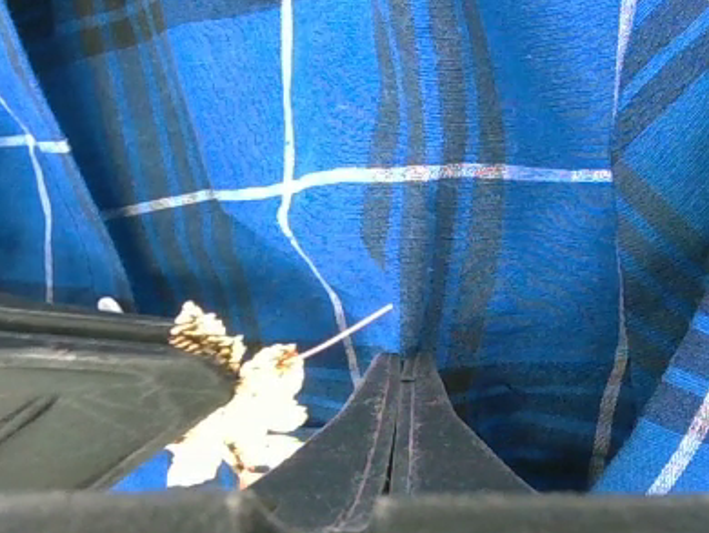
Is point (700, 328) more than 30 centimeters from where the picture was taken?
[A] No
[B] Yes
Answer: A
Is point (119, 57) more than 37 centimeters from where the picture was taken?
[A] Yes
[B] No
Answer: B
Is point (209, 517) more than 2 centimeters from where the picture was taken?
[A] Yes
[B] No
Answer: A
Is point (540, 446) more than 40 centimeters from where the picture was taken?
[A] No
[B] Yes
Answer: A
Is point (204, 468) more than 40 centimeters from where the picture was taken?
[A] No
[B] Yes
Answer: A
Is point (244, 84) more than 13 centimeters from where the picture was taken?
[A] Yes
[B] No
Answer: A
